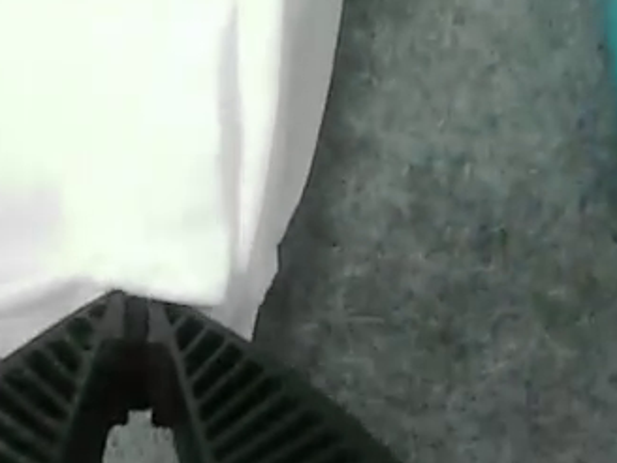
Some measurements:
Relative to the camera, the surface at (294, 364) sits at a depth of 13.3 cm.
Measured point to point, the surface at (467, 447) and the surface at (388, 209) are 3.7 cm apart.
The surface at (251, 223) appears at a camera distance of 11.6 cm.
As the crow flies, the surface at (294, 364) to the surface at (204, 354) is 2.3 cm.
